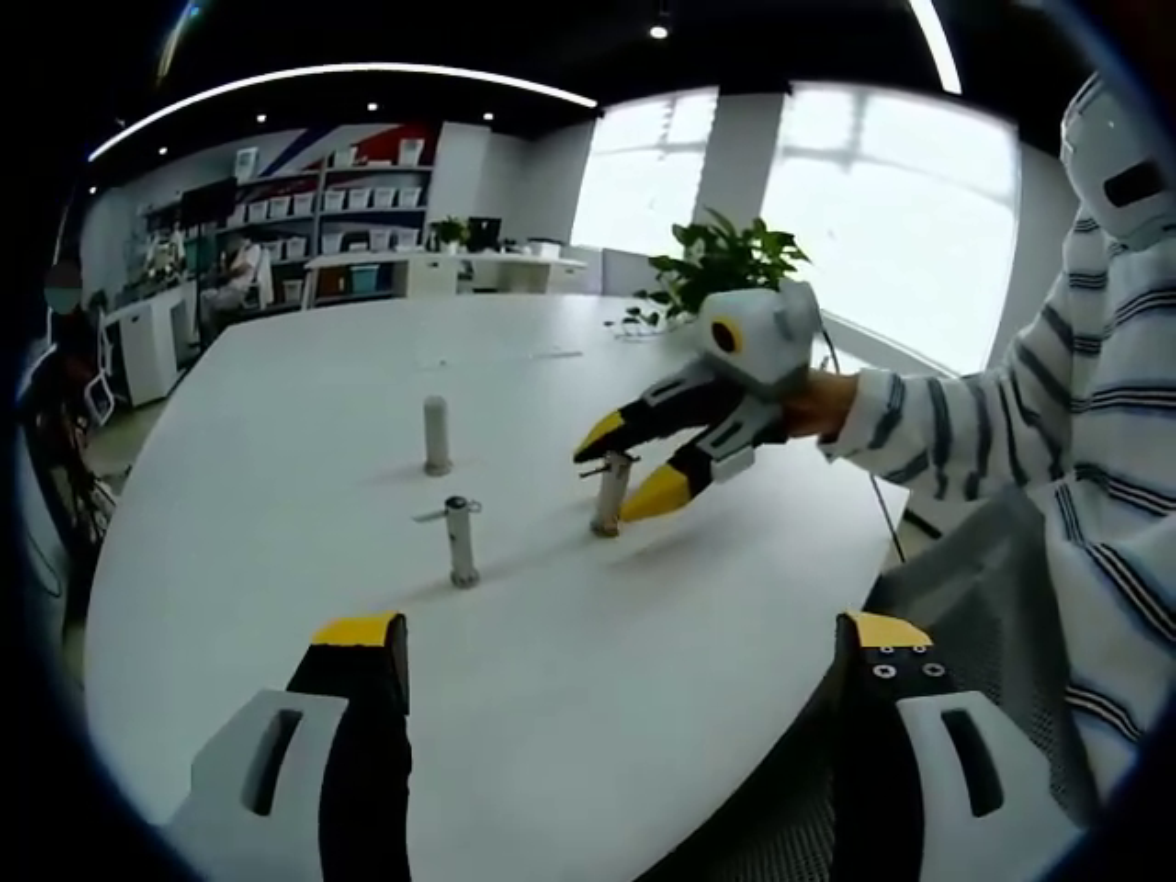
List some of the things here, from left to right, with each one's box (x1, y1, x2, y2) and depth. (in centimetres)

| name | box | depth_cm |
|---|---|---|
| white storage bin | [323, 189, 347, 211] | 300.2 |
| white storage bin | [395, 228, 419, 250] | 389.5 |
| white storage bin | [399, 138, 424, 165] | 329.6 |
| green potted plant | [432, 217, 469, 254] | 271.0 |
| green potted plant | [621, 208, 808, 329] | 83.3 |

